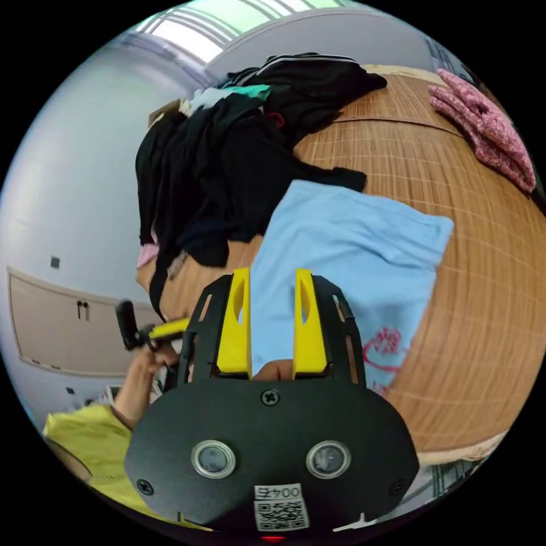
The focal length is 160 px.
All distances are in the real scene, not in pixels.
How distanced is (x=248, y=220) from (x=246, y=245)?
6.8cm

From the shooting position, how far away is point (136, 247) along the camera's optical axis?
1217mm

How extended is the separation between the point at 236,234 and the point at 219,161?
20.9 centimetres

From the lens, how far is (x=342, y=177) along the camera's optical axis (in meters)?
0.30

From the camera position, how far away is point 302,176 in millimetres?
342

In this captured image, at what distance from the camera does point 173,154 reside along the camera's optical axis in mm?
311

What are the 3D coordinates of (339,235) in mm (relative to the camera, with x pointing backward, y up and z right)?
(-277, 78, 125)

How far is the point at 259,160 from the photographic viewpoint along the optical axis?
33.8cm

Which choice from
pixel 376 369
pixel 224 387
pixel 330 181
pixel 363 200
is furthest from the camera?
pixel 330 181

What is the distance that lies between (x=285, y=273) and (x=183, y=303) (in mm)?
429

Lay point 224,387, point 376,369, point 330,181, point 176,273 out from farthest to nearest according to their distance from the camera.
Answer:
point 176,273, point 330,181, point 376,369, point 224,387

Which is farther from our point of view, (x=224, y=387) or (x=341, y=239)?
(x=341, y=239)

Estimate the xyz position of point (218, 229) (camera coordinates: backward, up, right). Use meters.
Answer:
(-0.433, 0.137, -0.163)

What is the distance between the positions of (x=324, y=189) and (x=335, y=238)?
0.400ft

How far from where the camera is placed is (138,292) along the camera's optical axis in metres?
1.36

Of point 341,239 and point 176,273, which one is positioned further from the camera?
point 176,273

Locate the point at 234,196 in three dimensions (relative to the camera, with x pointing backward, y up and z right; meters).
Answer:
(-0.390, 0.216, -0.107)

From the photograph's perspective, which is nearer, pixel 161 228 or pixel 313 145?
pixel 313 145

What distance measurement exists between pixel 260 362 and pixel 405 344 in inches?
10.72

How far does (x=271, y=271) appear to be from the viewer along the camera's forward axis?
331 mm

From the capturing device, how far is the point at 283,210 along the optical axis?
0.33m

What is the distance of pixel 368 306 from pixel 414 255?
12.4 centimetres

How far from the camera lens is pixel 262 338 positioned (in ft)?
1.01
